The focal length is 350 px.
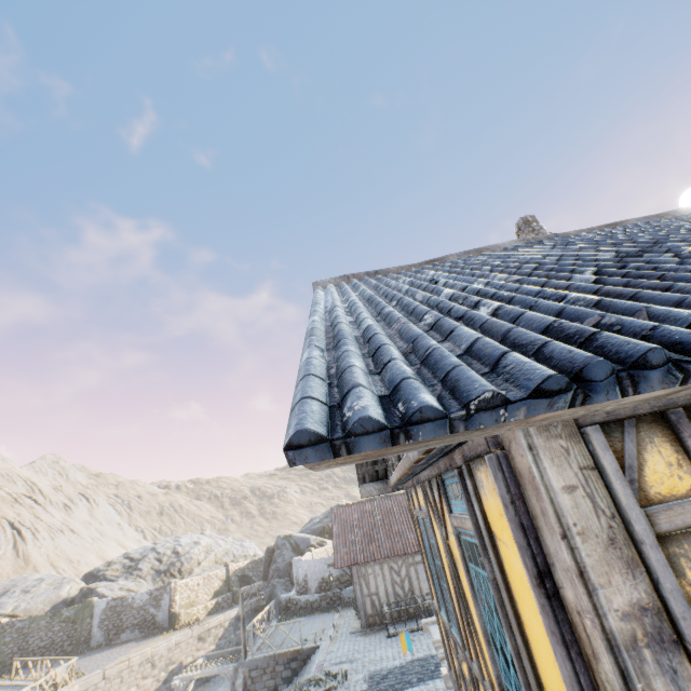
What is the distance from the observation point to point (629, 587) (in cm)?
134

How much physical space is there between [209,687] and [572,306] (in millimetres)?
33656

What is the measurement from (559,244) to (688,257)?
87.4 inches

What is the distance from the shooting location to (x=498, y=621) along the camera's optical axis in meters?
2.42

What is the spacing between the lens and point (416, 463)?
2.88 meters

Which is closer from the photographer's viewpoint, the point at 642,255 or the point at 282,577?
the point at 642,255

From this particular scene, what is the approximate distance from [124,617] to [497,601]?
36.2 meters

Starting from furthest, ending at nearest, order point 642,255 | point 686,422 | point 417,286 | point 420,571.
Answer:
point 420,571, point 417,286, point 642,255, point 686,422

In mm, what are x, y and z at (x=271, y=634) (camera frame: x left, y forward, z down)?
(4358, 20359, 17019)

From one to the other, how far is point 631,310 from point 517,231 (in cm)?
978

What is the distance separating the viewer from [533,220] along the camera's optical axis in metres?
9.69

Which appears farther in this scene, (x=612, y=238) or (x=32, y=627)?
(x=32, y=627)

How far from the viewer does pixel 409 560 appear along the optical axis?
18.9 meters

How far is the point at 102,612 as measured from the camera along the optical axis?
26844 millimetres

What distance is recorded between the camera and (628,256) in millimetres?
2791

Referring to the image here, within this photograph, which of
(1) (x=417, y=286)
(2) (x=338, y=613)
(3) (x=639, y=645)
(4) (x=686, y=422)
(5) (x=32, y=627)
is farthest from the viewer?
(5) (x=32, y=627)

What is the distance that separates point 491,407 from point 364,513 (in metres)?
23.3

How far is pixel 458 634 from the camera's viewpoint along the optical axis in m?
4.19

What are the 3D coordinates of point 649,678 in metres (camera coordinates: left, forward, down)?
(-1.08, 1.23, 1.18)

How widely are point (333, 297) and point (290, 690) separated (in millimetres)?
16272

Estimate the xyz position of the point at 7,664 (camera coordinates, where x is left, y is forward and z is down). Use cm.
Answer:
(2454, 2505, 2313)

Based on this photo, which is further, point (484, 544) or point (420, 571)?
point (420, 571)

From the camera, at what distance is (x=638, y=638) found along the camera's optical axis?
1274mm
